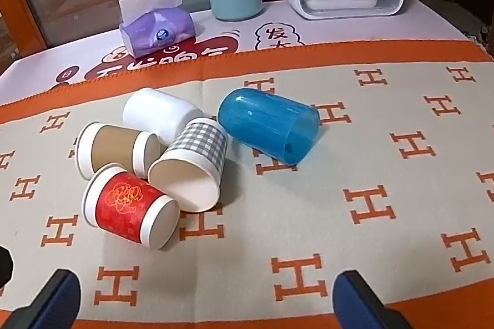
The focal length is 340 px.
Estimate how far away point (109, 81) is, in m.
0.601
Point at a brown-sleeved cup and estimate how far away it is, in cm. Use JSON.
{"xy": [117, 150], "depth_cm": 37.4}
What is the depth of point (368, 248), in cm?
28.9
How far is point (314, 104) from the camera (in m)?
0.439
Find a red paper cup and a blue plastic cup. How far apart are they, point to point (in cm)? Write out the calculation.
Red paper cup: at (131, 206), depth ≈ 30.8 cm
Blue plastic cup: at (270, 125), depth ≈ 35.2 cm
Gap in the image plane ≈ 15.9 cm
Depth gap = 35.2 - 30.8 = 4.4 cm
Straight-line distance = √(gap in the image plane² + depth gap²) = √(15.9² + 4.4²) = 16.5 cm
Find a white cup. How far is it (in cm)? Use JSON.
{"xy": [157, 114], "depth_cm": 40.7}
